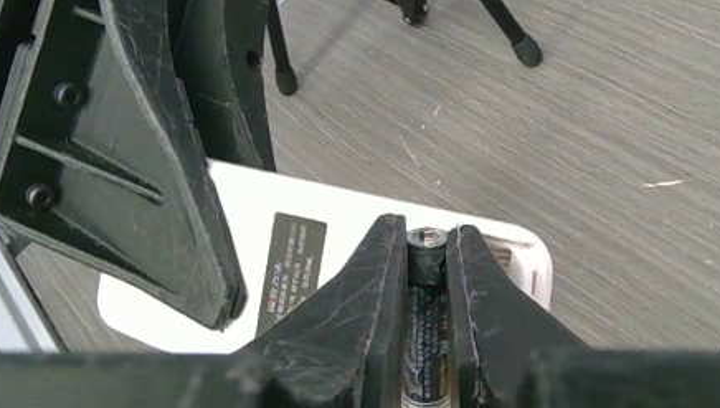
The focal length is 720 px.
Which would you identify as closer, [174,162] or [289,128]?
[174,162]

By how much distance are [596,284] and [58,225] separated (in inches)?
12.95

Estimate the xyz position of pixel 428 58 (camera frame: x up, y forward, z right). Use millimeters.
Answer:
(123, 596, 59)

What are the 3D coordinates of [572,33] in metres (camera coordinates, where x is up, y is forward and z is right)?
(0.135, 0.544, 0.168)

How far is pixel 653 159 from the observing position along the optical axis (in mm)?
461

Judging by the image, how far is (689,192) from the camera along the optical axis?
439 mm

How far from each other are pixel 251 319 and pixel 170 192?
1.53 inches

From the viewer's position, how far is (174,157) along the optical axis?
0.187 meters

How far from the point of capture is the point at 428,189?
20.87 inches

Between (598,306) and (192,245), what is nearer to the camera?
(192,245)

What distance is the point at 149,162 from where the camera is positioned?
0.193 meters

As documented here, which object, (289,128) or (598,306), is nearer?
(598,306)

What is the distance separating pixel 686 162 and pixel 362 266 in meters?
0.399

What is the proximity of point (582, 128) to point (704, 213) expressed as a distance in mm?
108

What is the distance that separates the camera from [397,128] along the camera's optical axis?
1.878 feet

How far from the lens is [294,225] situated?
174 millimetres

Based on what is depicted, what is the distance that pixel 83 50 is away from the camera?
0.679 ft
